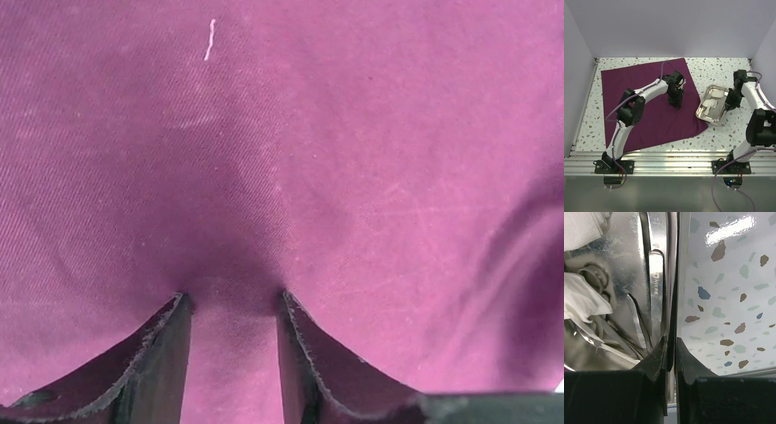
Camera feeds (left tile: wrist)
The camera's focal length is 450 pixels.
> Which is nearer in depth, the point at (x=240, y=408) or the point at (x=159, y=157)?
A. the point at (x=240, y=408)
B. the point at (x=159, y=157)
B
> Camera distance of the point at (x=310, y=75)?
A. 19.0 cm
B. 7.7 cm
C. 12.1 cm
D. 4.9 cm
C
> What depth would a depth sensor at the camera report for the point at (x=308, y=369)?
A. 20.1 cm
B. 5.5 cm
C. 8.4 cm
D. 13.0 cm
C
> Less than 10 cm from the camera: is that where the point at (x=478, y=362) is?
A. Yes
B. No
B
